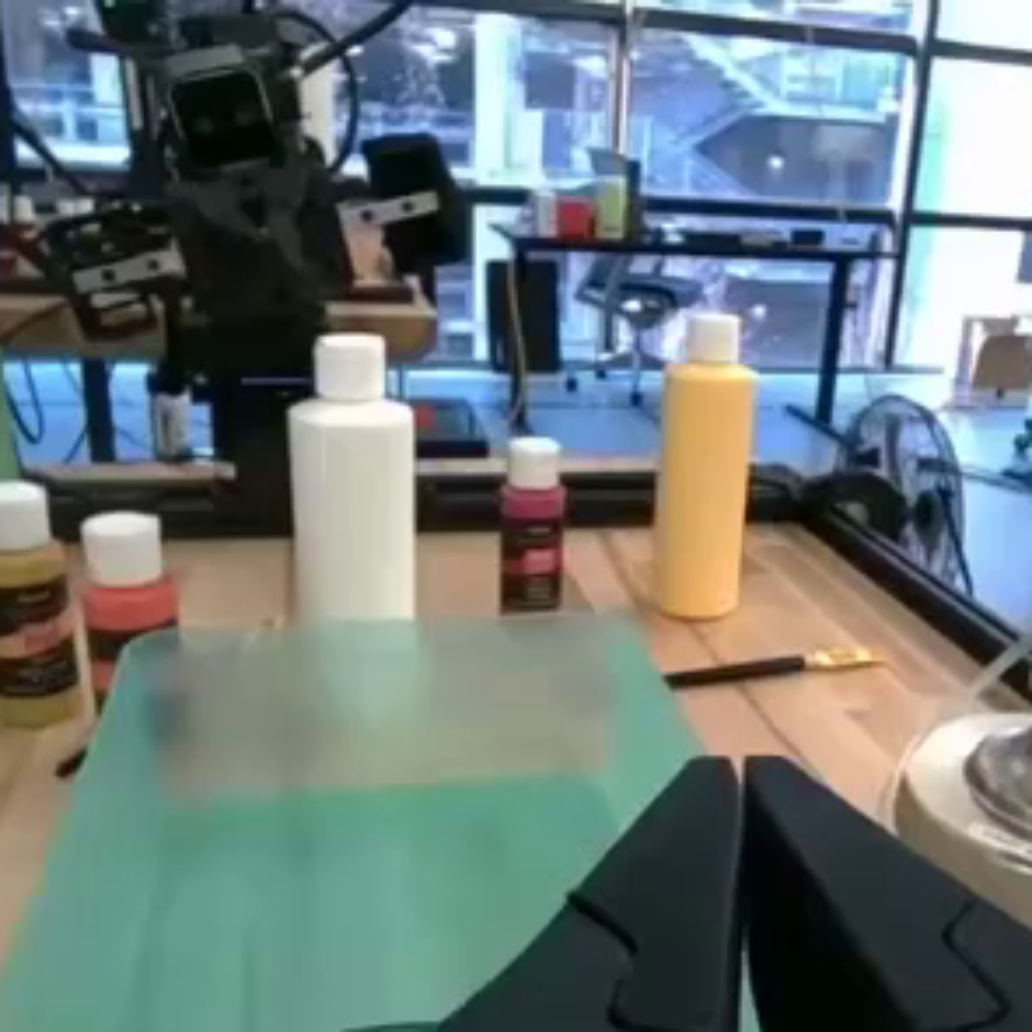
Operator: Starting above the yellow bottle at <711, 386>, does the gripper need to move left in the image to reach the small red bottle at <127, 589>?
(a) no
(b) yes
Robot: b
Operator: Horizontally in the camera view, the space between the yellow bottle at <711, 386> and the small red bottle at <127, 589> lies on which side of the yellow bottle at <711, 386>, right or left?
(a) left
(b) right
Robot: a
